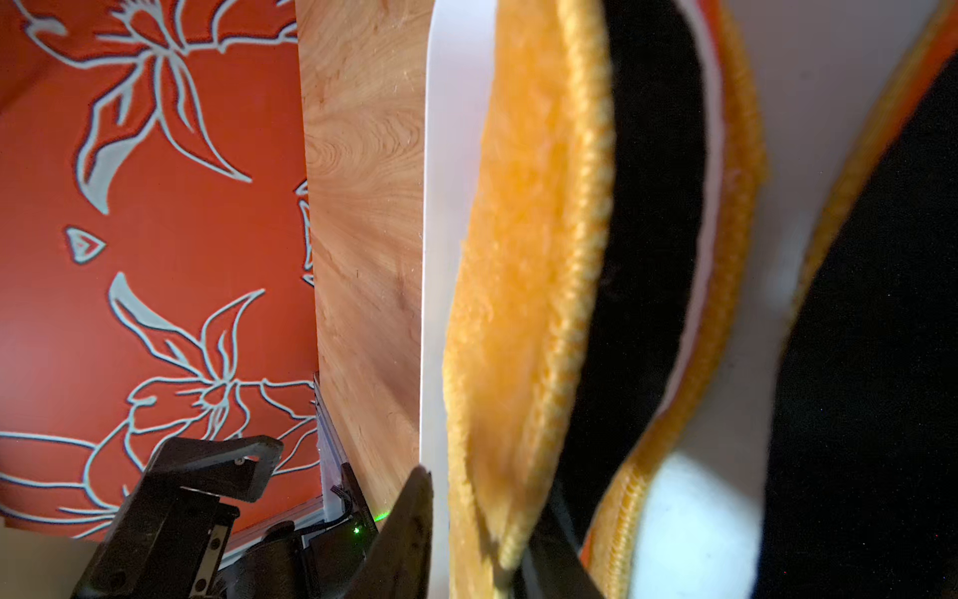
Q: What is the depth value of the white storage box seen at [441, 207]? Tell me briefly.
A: It's 123 mm away.
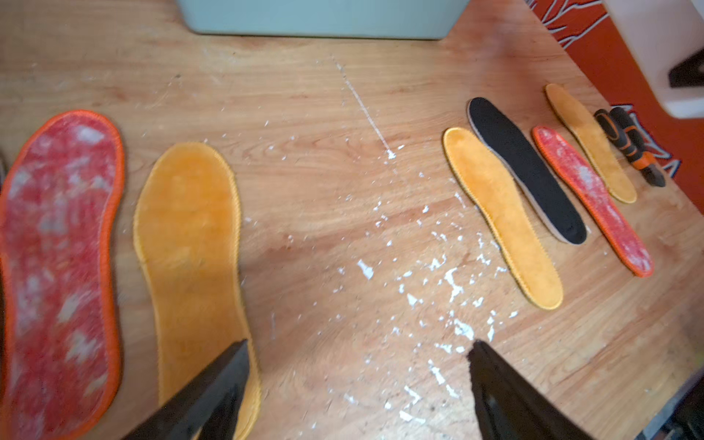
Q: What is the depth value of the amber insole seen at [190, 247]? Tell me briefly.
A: It's 208 mm away.
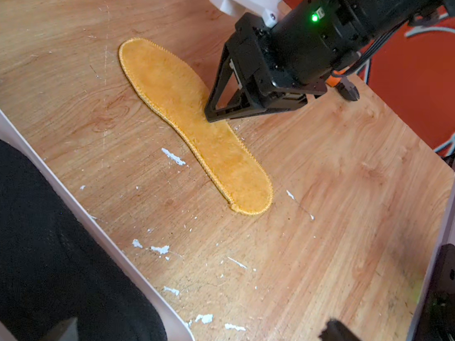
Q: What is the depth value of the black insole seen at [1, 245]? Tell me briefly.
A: It's 175 mm away.
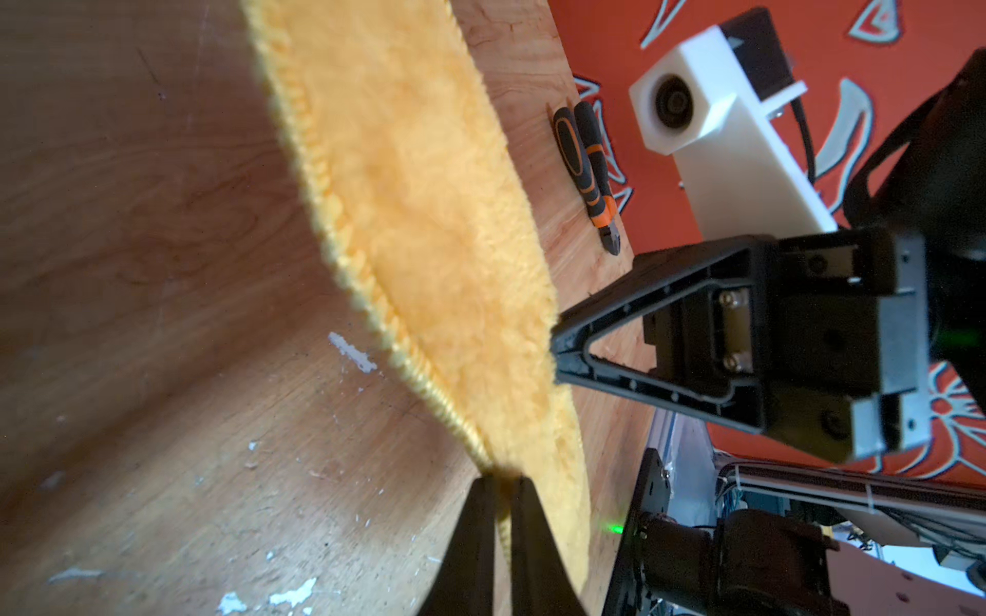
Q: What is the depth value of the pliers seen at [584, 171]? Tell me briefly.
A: It's 341 mm away.
